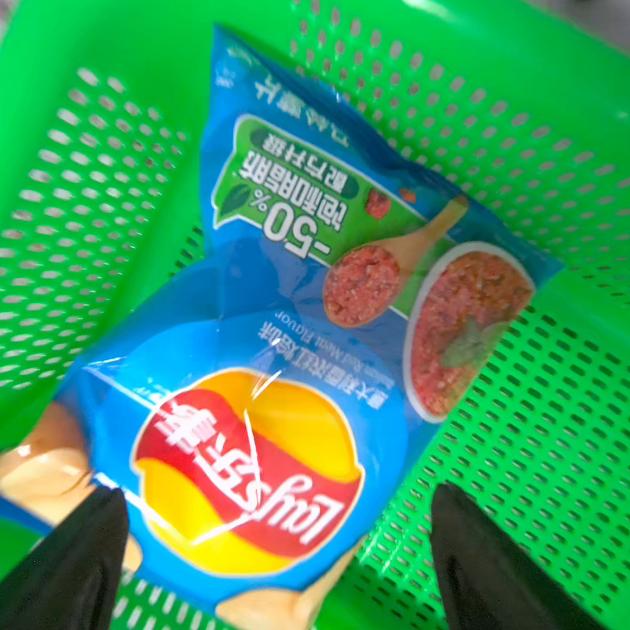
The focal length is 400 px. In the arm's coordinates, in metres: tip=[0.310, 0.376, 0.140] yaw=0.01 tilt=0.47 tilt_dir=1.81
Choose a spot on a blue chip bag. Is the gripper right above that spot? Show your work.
Blue chip bag: at (261, 405)
Going straight down, the gripper lands at: (293, 443)
Offset right in the image ≈ -0.011 m
Offset up in the image ≈ 0.013 m
Image right, in the arm's axes = (cos(yaw), sin(yaw)) = (cos(0.01), sin(0.01)) = (1.000, 0.010)
Image up, in the arm's axes = (-sin(yaw), cos(yaw)) = (-0.010, 1.000)
Move = offset right × image right + offset up × image up = -0.011 × (1.000, 0.010) + 0.013 × (-0.010, 1.000) = (-0.011, 0.013) m
Target = tip + move = (0.310, 0.376) + (-0.011, 0.013) = (0.299, 0.389) m
Length of the move = √((-0.011)² + 0.013²) = 0.017 m
Lined up (within 0.02 m)? 0.017 < 0.02, so yes
